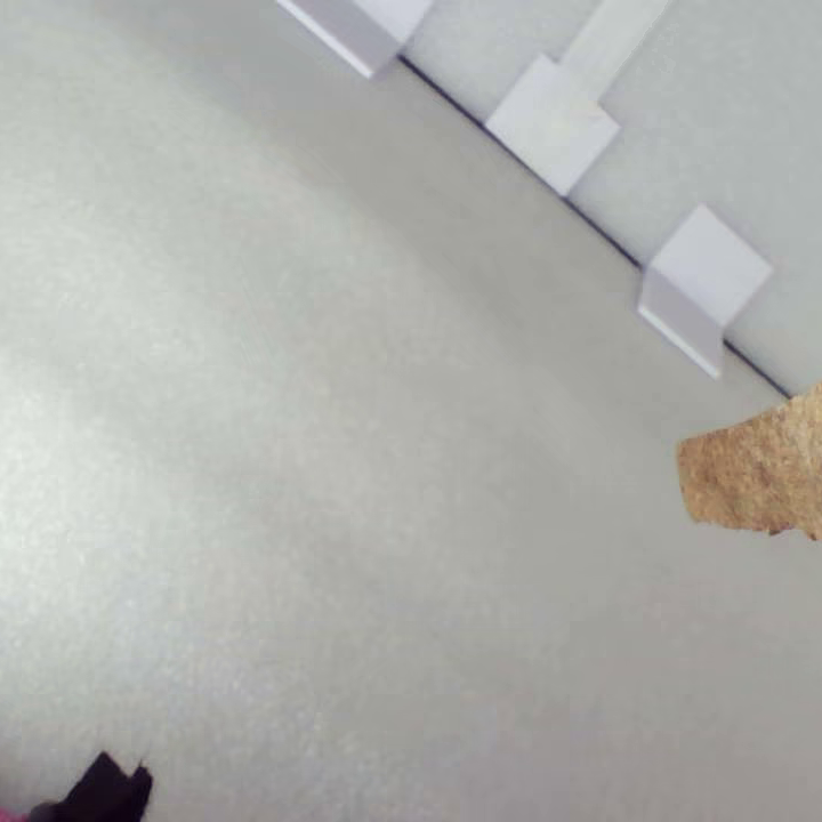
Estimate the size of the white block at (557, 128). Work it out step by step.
True size ~ 7.4 cm
Endpoints: (512, 89), (594, 161)
Size in the image = sqrt((594 - 512)**2 + (161 - 89)**2) = 109 px
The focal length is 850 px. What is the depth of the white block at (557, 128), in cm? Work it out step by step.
Distance from the camera = focal length * true size / size in the image = 850 * 7.4 / 109 = 57.7 cm
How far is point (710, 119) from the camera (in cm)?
59.4
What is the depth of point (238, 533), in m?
0.38
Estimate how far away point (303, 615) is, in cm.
38.4
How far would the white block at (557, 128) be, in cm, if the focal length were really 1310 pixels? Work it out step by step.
Distance from the camera = focal length * true size / size in the image = 1310 * 7.4 / 109 = 88.9 cm
